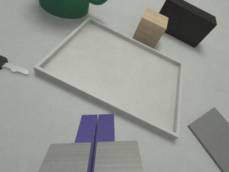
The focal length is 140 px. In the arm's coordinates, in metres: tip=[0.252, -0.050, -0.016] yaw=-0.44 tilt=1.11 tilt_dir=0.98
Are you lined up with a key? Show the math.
Key: pixel (11, 67)
Where the gripper would land if it went straight down: (88, 141)
Gap right in the image ≈ -0.091 m
Gap up in the image ≈ 0.076 m
Image right, in the arm's axes = (cos(yaw), sin(yaw)) = (cos(-0.44), sin(-0.44)) = (0.905, -0.426)
Image up, in the arm's axes = (-sin(yaw), cos(yaw)) = (0.426, 0.905)
Move = gap right · image right + gap up · image up = -0.091 · (0.905, -0.426) + 0.076 · (0.426, 0.905) = (-0.050, 0.108) m
New position = tip + move = (0.252, -0.050) + (-0.050, 0.108) = (0.202, 0.058) m
Length of the move = √((-0.050)² + 0.108²) = 0.119 m
Lined up (within 0.02 m)? 0.119 ≥ 0.02, so no
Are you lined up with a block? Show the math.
Block: pixel (150, 28)
Where the gripper would land if it went straight down: (88, 141)
Gap right in the image ≈ 0.085 m
Gap up in the image ≈ 0.172 m
Image right, in the arm's axes = (cos(yaw), sin(yaw)) = (cos(-0.44), sin(-0.44)) = (0.905, -0.426)
Image up, in the arm's axes = (-sin(yaw), cos(yaw)) = (0.426, 0.905)
Move = gap right · image right + gap up · image up = 0.085 · (0.905, -0.426) + 0.172 · (0.426, 0.905) = (0.150, 0.119) m
New position = tip + move = (0.252, -0.050) + (0.150, 0.119) = (0.402, 0.069) m
Length of the move = √(0.150² + 0.119²) = 0.191 m
Lined up (within 0.02 m)? 0.191 ≥ 0.02, so no
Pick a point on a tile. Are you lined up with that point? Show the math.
Tile: pixel (213, 137)
Where the gripper would land if it went straight down: (88, 141)
Gap right in the image ≈ 0.160 m
Gap up in the image ≈ 0.009 m
Image right, in the arm's axes = (cos(yaw), sin(yaw)) = (cos(-0.44), sin(-0.44)) = (0.905, -0.426)
Image up, in the arm's axes = (-sin(yaw), cos(yaw)) = (0.426, 0.905)
Move = gap right · image right + gap up · image up = 0.160 · (0.905, -0.426) + 0.009 · (0.426, 0.905) = (0.149, -0.060) m
New position = tip + move = (0.252, -0.050) + (0.149, -0.060) = (0.401, -0.110) m
Length of the move = √(0.149² + (-0.060)²) = 0.161 m
Lined up (within 0.02 m)? 0.161 ≥ 0.02, so no
